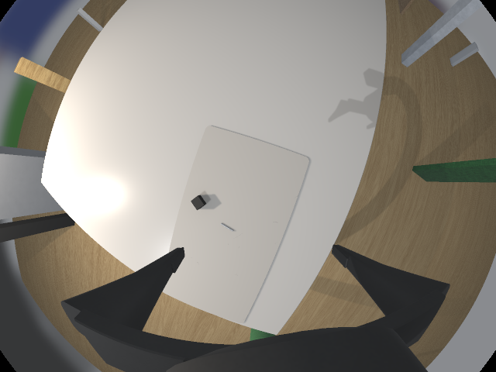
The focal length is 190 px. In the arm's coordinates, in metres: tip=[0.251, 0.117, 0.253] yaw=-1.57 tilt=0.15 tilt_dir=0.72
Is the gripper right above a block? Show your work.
Block: at (198, 202)
Where the gripper would land: (261, 202)
Error right in the image ≈ -0.127 m
Error up in the image ≈ -0.002 m
Image right, in the arm's axes = (cos(yaw), sin(yaw)) = (cos(-1.57), sin(-1.57)) = (0.001, -1.000)
Image up, in the arm's axes = (-sin(yaw), cos(yaw)) = (1.000, 0.001)
Move = error right * image right + error up * image up = -0.127 * (0.001, -1.000) + (-0.002) * (1.000, 0.001) = (-0.002, 0.127) m
Goal = tip + move = (0.251, 0.117) + (-0.002, 0.127) = (0.249, 0.244) m
Distance to move = sqrt((-0.002)^2 + 0.127^2) = 0.127 m
Lined up (within 0.02 m)? 0.127 >= 0.02, so no
